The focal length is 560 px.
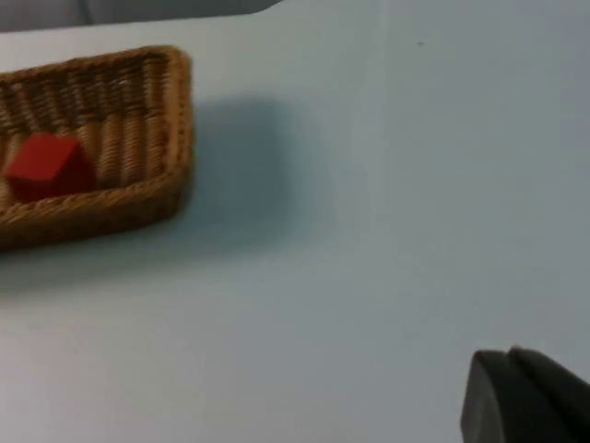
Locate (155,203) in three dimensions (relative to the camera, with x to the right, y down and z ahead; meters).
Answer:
(-0.120, -0.030, 0.487)

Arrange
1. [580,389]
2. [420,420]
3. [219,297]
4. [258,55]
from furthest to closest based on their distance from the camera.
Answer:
[258,55] > [219,297] > [420,420] > [580,389]

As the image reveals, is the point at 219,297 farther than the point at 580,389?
Yes

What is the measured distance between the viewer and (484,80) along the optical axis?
0.619 m

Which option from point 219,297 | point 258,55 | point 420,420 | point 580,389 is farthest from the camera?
point 258,55

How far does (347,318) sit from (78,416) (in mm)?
214

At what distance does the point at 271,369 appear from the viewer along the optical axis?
429 millimetres

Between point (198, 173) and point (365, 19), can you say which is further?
point (365, 19)

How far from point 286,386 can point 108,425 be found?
132mm

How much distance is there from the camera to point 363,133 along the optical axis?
582 millimetres

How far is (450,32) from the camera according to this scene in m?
0.677

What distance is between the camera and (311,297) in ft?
1.527

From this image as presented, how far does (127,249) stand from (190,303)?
87mm

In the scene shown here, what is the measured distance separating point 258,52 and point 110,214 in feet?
1.000

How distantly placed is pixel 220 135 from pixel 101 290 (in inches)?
8.23

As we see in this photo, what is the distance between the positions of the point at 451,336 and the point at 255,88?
359 millimetres

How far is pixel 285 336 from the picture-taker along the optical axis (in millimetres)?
445

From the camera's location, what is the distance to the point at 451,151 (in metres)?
0.557

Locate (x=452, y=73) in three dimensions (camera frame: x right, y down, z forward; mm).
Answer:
(176, -183, 631)

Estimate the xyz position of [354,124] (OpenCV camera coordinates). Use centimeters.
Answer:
(6.4, -11.9, 59.1)

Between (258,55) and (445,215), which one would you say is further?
(258,55)

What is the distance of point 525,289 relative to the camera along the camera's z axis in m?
0.457

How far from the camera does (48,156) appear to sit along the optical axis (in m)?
0.503
